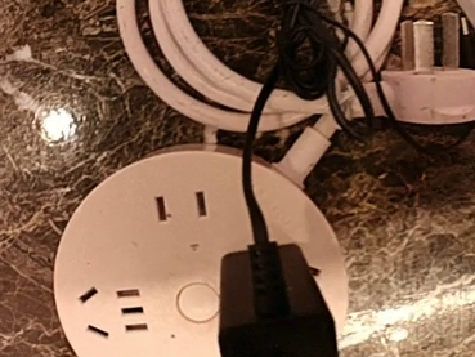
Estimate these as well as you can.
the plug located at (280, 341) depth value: 9.0 cm
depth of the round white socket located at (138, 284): 14.0 cm
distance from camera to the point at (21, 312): 17.2 cm
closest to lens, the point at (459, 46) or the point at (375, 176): the point at (459, 46)
